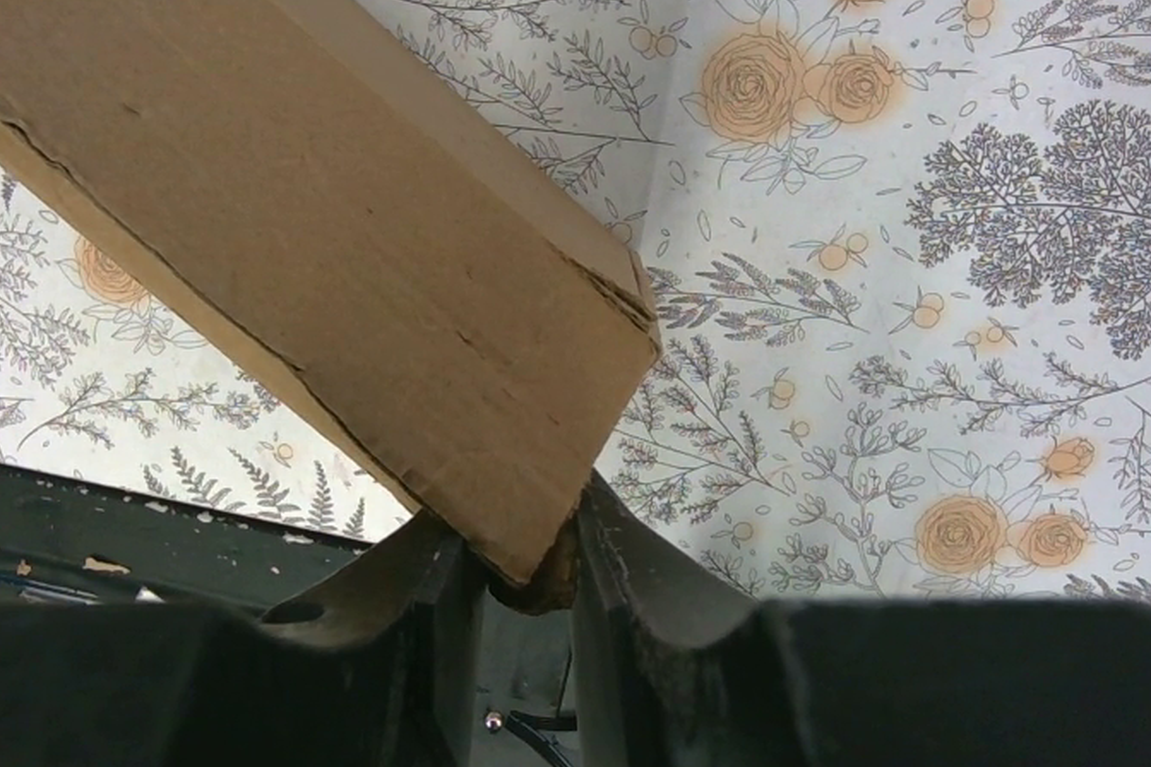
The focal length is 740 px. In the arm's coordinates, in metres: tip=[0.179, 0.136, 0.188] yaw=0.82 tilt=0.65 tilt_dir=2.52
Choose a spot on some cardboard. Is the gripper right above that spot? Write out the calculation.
Cardboard: pixel (197, 100)
Where the gripper would land: (525, 474)
Gap right in the image ≈ -0.059 m
Gap up in the image ≈ 0.072 m
Image right, in the arm's axes = (cos(yaw), sin(yaw)) = (cos(0.82), sin(0.82)) = (0.682, 0.731)
Image up, in the arm's axes = (-sin(yaw), cos(yaw)) = (-0.731, 0.682)
Move = gap right × image right + gap up × image up = -0.059 × (0.682, 0.731) + 0.072 × (-0.731, 0.682) = (-0.093, 0.006) m
Target = tip + move = (0.179, 0.136) + (-0.093, 0.006) = (0.086, 0.142) m
Distance to move = √((-0.093)² + 0.006²) = 0.093 m
Lined up (within 0.02 m)? 0.093 ≥ 0.02, so no
